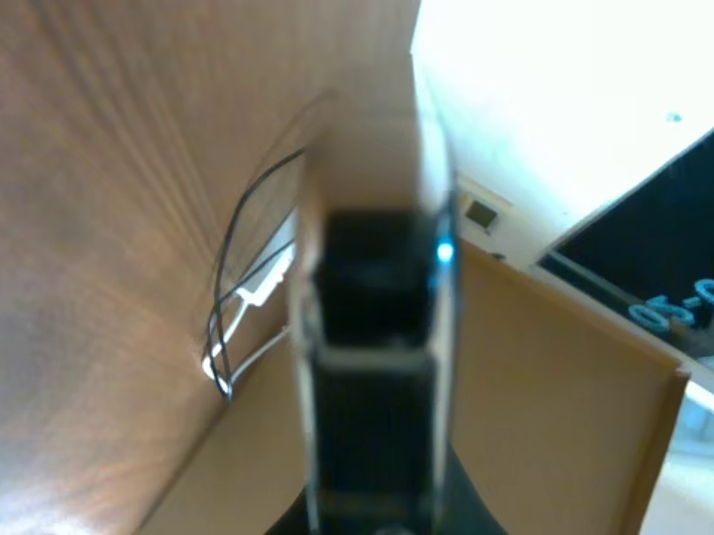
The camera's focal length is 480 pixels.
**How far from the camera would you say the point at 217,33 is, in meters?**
About 0.294 m.

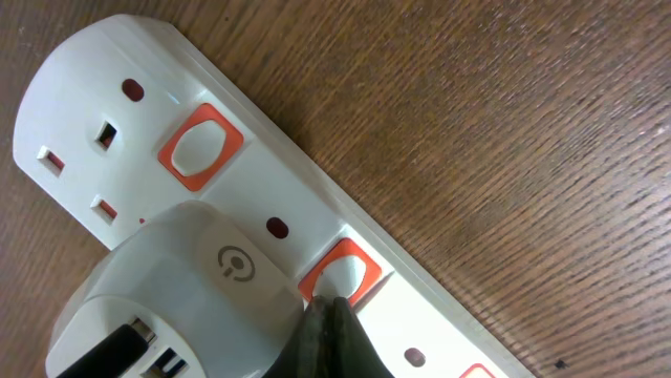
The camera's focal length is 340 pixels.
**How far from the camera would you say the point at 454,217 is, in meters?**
About 0.109 m.

